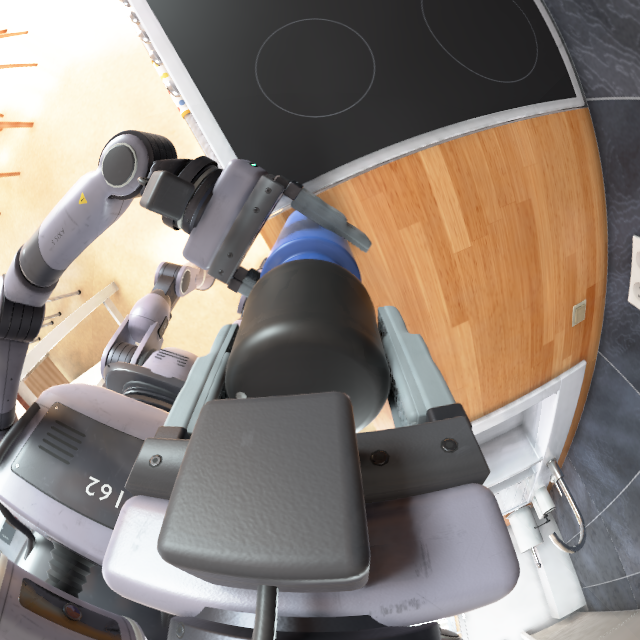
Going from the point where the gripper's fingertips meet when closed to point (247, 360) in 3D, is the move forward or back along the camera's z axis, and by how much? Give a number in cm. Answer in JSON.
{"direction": "back", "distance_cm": 5.7}

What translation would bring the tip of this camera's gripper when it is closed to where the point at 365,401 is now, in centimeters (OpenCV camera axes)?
(2.4, 2.3, -4.6)

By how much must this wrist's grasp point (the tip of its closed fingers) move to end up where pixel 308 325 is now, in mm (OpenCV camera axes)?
(2, -7, -60)

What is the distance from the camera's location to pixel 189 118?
0.409 metres

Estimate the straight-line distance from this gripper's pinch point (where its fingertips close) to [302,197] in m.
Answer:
0.119

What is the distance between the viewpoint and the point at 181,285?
2.854 ft

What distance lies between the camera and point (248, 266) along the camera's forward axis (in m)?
1.341

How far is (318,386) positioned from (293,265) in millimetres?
65

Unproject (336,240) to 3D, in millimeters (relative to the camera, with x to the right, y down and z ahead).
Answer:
(12, -58, 205)

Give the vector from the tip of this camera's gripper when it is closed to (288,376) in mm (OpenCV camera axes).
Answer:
(-6, 11, -54)

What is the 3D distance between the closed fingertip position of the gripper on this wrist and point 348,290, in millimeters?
40

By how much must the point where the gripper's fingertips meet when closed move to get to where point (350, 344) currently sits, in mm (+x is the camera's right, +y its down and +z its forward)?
(16, -1, -58)

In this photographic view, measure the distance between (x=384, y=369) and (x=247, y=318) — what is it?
0.060 metres

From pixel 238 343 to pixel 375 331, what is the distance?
0.182ft

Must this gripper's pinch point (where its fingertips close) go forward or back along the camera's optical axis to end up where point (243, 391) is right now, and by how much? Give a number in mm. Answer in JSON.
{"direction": "back", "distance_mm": 50}

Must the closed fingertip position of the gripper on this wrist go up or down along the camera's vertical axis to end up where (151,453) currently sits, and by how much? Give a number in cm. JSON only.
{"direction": "down", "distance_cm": 3.0}

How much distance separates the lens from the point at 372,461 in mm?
62

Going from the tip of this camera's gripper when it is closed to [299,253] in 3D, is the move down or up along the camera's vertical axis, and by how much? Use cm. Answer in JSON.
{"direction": "up", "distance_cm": 5.5}

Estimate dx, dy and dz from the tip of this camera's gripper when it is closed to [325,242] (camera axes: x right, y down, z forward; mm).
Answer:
(9, -62, 36)

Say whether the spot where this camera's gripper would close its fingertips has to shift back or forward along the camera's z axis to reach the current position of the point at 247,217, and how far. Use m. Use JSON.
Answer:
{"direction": "forward", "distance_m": 0.052}
